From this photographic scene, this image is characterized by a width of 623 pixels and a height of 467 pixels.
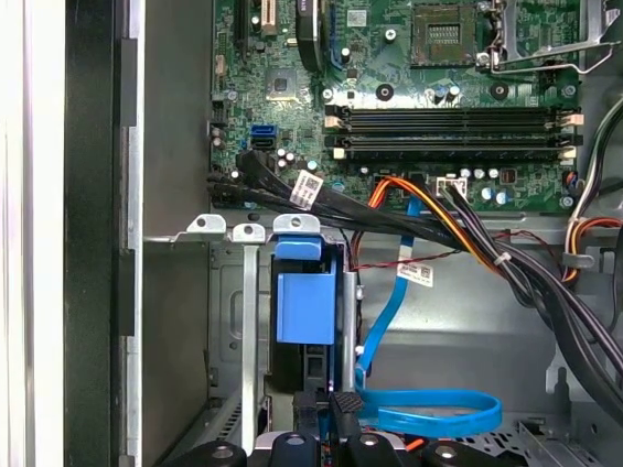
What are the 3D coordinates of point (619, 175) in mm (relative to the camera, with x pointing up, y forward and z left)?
(39, 298, -206)

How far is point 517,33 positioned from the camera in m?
0.295

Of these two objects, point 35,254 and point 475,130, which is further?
point 35,254

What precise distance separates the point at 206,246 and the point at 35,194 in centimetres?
15.4

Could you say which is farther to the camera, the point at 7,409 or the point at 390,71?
the point at 7,409

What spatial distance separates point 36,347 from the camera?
0.341 metres

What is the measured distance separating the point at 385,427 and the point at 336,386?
0.024m

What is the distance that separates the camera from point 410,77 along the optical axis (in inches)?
11.83

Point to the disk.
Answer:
(307,305)

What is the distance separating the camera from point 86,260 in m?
0.152

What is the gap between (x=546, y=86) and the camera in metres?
0.289

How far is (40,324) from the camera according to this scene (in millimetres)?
341

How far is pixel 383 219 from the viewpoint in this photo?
23.8 cm

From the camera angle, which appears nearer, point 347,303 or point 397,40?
point 347,303

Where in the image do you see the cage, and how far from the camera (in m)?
[227, 305], 0.321 m

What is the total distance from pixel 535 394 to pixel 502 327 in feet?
0.172

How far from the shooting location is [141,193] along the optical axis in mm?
158

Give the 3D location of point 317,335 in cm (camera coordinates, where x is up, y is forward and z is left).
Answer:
(-3.8, 16.2, -0.2)

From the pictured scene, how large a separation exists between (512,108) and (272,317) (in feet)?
0.729
